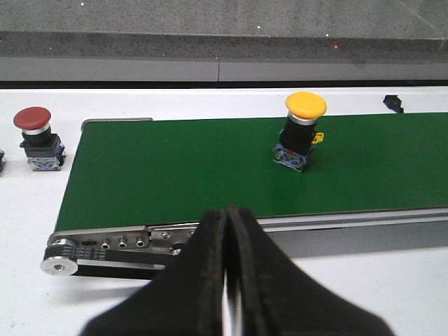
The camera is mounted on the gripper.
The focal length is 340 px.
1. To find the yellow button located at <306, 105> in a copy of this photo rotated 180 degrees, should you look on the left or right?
left
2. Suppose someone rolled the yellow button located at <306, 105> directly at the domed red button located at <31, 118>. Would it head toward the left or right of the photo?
left
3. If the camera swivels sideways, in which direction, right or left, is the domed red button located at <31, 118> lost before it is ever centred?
right
